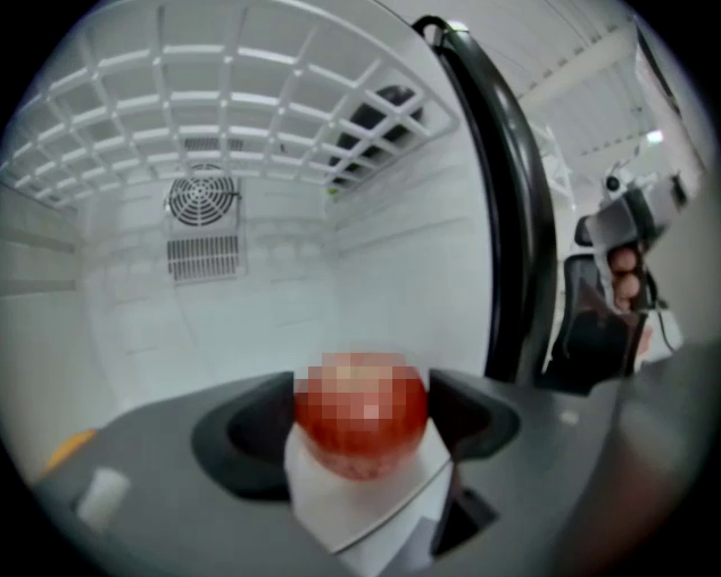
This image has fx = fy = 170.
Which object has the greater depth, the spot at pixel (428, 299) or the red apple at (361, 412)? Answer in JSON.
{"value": "spot at pixel (428, 299)"}
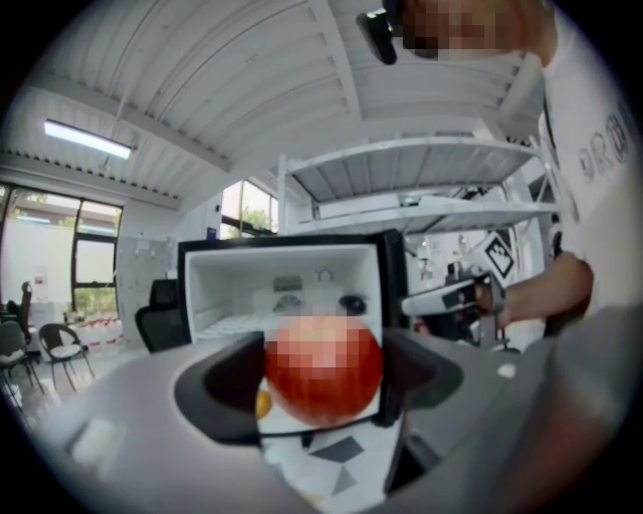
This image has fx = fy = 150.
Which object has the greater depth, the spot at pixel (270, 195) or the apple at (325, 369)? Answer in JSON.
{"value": "spot at pixel (270, 195)"}
